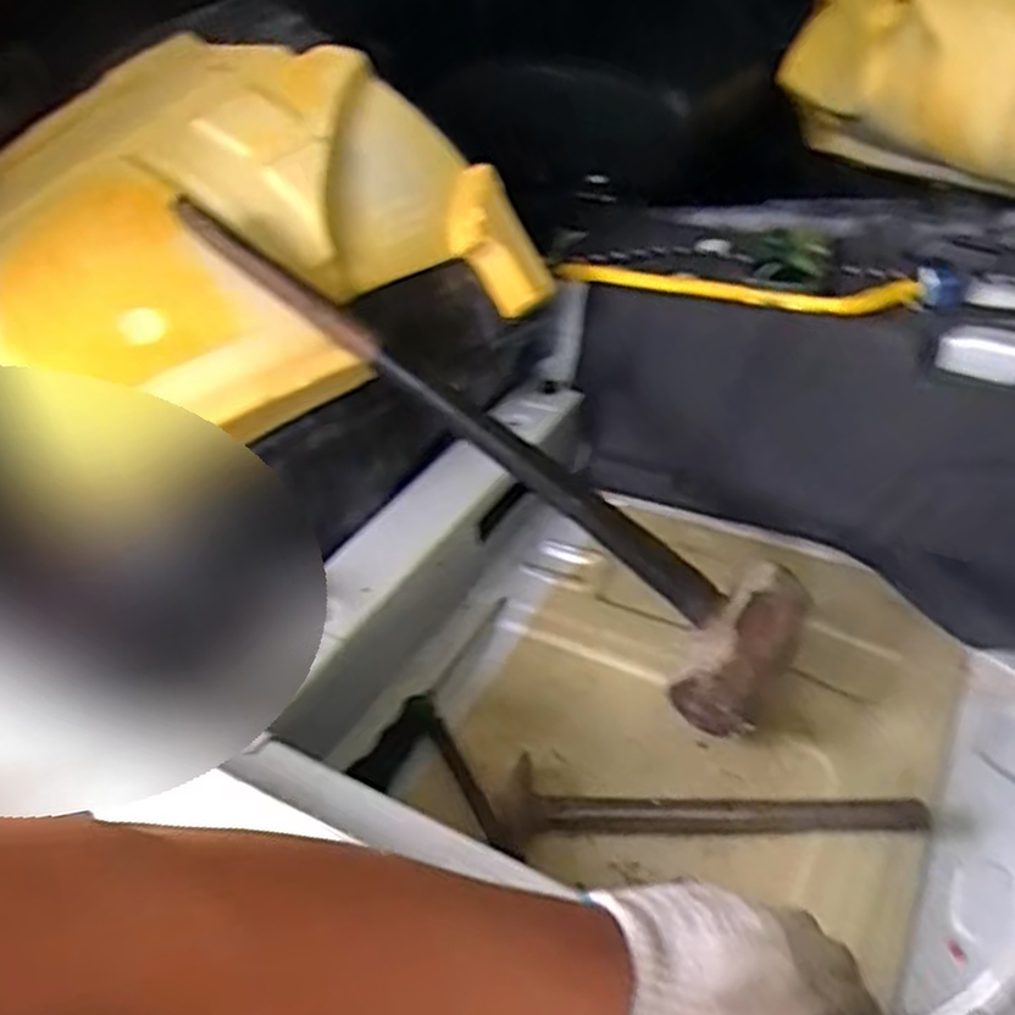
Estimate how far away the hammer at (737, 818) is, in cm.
72.0
